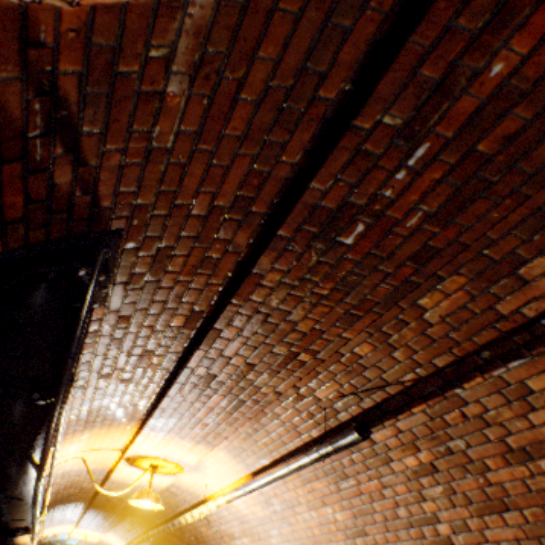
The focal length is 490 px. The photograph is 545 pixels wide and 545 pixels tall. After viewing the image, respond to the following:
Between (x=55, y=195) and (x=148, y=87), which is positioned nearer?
(x=148, y=87)

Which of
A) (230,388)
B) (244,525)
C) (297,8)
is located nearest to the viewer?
(297,8)

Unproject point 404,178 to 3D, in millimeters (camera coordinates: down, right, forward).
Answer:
(-347, 500, 2131)

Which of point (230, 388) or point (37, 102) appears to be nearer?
point (37, 102)

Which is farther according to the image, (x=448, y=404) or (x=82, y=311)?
(x=448, y=404)

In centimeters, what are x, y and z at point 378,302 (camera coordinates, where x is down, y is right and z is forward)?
(18, 55, 277)

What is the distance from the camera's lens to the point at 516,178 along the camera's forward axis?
2.12 metres

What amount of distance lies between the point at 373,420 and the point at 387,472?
1.82ft

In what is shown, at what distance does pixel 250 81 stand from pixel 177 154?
0.39m

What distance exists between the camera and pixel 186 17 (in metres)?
1.56

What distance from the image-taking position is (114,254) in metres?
2.33

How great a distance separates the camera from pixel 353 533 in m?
4.51

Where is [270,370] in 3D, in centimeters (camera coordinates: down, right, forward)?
(72, -3, 348)

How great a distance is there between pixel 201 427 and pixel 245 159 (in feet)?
10.2

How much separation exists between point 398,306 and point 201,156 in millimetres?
1500

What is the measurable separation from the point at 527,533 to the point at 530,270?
1839mm

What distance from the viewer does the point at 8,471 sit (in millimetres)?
2179

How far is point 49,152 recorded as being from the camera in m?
1.67

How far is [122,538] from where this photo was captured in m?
11.3

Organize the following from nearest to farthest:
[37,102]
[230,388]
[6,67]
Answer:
[6,67], [37,102], [230,388]

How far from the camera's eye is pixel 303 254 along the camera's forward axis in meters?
2.51

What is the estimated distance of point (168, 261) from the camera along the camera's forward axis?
260cm

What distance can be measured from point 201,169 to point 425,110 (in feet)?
2.79
